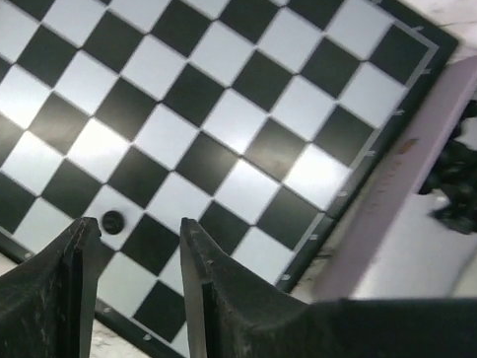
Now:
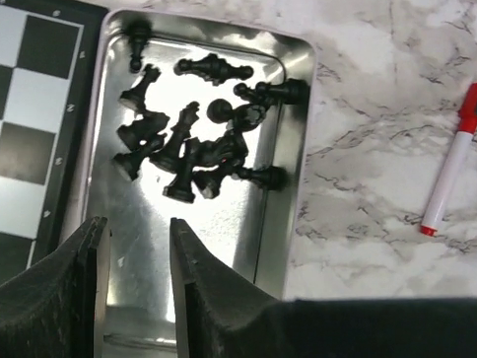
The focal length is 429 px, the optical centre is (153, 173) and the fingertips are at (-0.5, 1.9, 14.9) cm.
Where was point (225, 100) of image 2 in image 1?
out of view
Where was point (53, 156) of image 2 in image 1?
[368, 147]
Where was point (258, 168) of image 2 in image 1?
out of view
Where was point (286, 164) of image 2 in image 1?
out of view
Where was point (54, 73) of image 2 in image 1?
[397, 78]
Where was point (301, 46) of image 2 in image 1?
out of view
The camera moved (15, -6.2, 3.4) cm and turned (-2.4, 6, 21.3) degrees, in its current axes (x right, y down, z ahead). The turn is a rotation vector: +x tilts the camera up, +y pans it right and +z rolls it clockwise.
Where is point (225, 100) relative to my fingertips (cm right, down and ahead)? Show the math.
In image 1: out of view, so can't triangulate
Depth ~ 26.5 cm
Right of the camera = (x - centre x) * depth / focal length = (225 - 153) * 26.5 / 429 = 4.4 cm
Down from the camera = (y - centre y) * depth / focal length = (100 - 173) * 26.5 / 429 = -4.5 cm
Offset = (right, down, depth) - fingertips = (4.4, -4.5, 26.5) - (-0.5, 1.9, 14.9) = (4.9, -6.4, 11.6) cm
If I closed now, would that point be between the fingertips? no
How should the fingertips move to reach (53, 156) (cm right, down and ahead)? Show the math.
In image 1: (368, 147)
Lens distortion: small
Without the rotation = (368, 147) rotated by (2.4, -6, -21.3) degrees = (291, 65)
Shift in x = 291 - 53 = 238 px
Pixels from centre = 291 - 153 = 138 px
Depth = (focal length * move right - pixels from centre * move ahead) / shift = (429 * 15 - 138 * 3.4) / 238 = (6435 - 469.2) / 238 = 5965.8 / 238 = 25.1 cm
Right of the camera = (x - centre x) * depth / focal length = (53 - 153) * 25.1 / 429 = -5.9 cm
Down from the camera = (y - centre y) * depth / focal length = (156 - 173) * 25.1 / 429 = -1.0 cm
Offset = (right, down, depth) - fingertips = (-5.9, -1.0, 25.1) - (-0.5, 1.9, 14.9) = (-5.4, -2.9, 10.2) cm
If I closed now, would that point be between the fingertips? no
